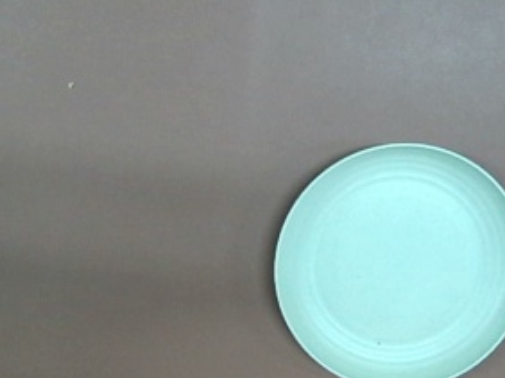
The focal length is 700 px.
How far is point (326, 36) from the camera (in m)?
0.595
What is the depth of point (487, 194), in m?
0.616
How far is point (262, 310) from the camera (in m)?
0.647
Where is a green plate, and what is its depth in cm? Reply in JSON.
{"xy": [400, 251], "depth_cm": 63.0}
